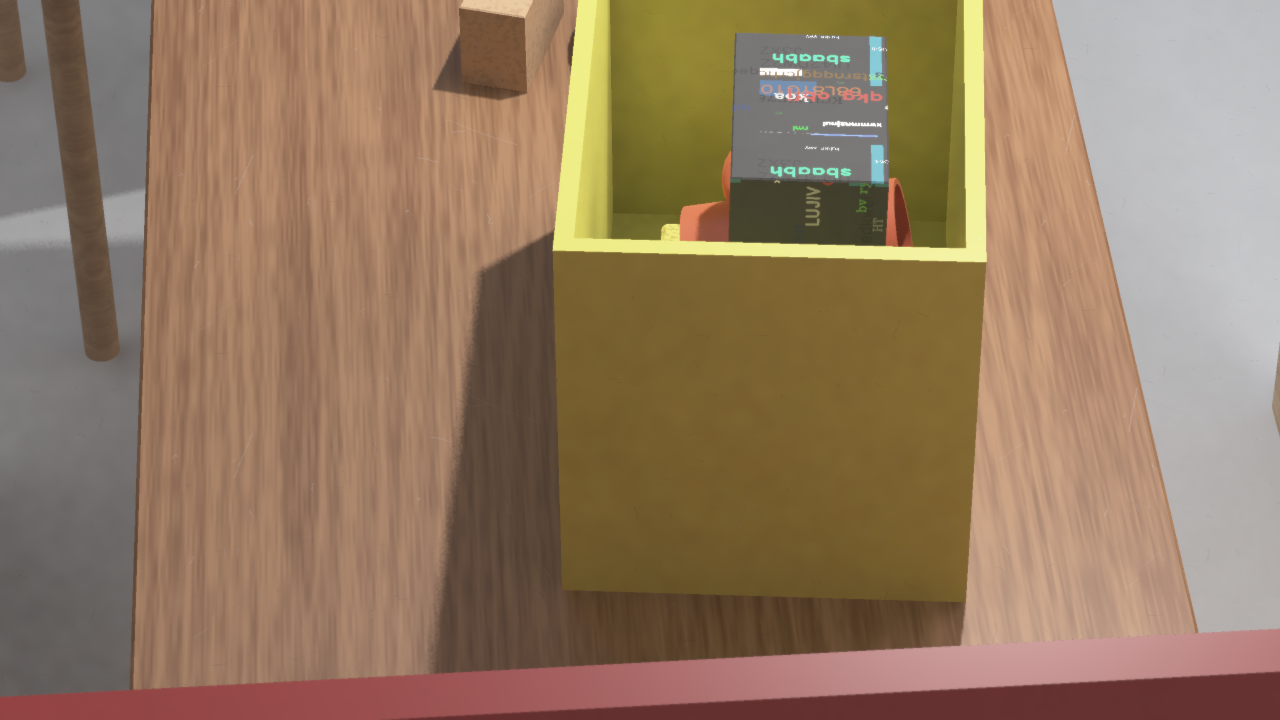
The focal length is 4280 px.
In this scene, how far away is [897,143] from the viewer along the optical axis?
90.34 inches

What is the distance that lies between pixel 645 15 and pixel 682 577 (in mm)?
319

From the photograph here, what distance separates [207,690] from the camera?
4.691 feet

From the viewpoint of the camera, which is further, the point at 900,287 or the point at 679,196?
the point at 679,196

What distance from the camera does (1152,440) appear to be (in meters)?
2.20

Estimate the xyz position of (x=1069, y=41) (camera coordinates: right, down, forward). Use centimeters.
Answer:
(37.1, -27.5, 369.7)

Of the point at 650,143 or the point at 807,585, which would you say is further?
the point at 650,143

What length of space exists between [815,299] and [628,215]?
14.26 inches

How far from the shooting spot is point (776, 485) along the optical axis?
2.07m

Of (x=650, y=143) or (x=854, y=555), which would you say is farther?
(x=650, y=143)

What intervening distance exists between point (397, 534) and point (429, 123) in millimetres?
333

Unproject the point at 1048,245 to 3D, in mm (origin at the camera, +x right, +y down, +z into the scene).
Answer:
(221, -62, 2318)

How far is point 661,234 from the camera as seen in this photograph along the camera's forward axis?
89.07 inches

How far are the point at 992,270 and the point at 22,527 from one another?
45.99 inches

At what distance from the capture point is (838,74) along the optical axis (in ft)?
6.87

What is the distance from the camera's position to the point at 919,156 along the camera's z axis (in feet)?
7.54

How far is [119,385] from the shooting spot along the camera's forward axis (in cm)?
337.2

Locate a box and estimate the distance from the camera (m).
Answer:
[506, 40], 2.400 m
